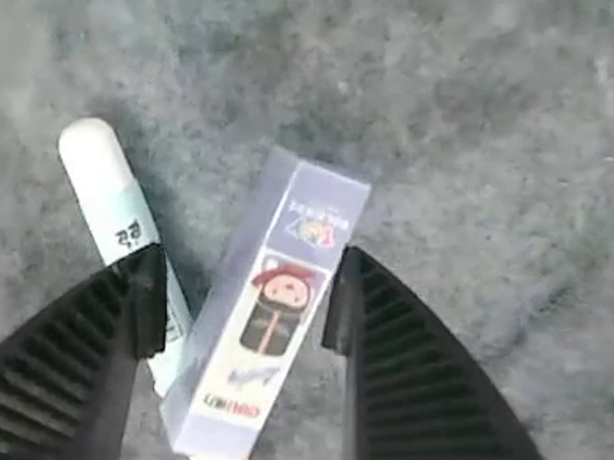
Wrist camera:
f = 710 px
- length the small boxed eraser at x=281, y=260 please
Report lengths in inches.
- About 2.5 in
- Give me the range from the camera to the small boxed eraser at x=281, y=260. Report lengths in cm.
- About 13.1 cm
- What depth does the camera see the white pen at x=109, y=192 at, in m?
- About 0.141 m
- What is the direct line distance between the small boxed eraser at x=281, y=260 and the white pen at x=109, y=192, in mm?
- About 37 mm
